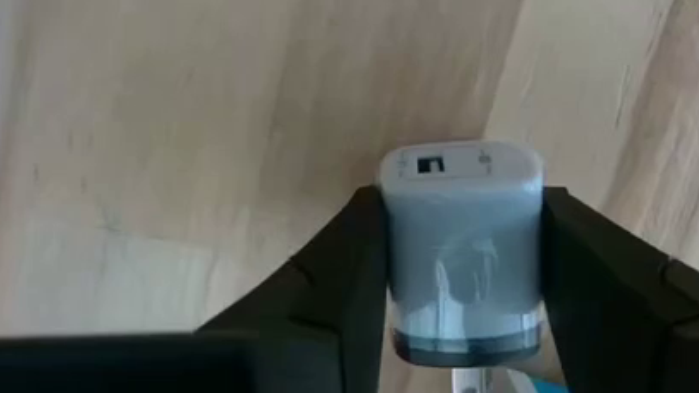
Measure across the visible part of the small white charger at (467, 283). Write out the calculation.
Actual size: about 4.1 cm
Edge pixels: (458, 141), (473, 364)
Size in the image = sqrt((473 - 458)^2 + (364 - 141)^2) = 224 px
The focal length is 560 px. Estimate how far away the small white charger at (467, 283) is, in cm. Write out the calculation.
Depth = focal length * actual size / size in the image = 560 * 4.1 / 224 = 10.2 cm
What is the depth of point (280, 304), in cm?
6.4
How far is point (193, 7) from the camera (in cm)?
10.8
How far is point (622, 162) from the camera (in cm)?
12.7
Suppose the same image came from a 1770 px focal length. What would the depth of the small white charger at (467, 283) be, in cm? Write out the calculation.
Depth = focal length * actual size / size in the image = 1770 * 4.1 / 224 = 32.4 cm
